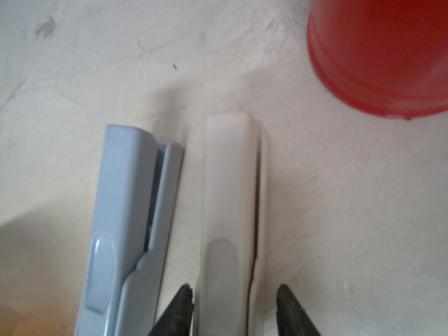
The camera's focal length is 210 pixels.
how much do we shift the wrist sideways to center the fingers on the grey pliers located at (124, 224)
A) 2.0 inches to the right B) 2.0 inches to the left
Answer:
B
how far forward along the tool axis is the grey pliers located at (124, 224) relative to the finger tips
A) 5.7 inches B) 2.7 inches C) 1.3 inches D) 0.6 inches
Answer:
D
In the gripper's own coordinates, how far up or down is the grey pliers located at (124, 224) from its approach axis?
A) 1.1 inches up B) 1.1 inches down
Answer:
A
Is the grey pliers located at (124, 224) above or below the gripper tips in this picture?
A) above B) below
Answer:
A
